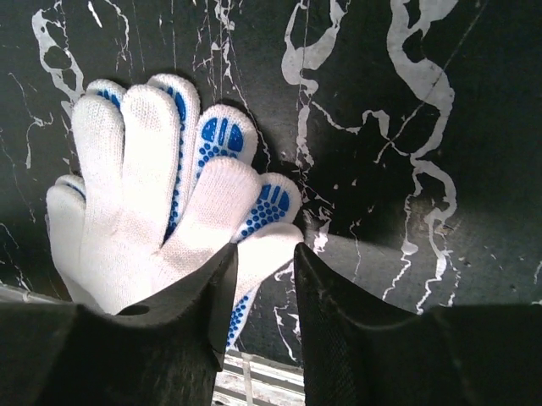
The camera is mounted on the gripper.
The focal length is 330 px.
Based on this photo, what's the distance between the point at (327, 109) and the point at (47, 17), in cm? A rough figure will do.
approx. 14 cm
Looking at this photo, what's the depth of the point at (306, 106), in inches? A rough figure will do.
approx. 5 in
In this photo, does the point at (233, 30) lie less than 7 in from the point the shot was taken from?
yep
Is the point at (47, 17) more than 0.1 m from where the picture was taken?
yep
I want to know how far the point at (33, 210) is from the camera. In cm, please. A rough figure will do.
approx. 23 cm
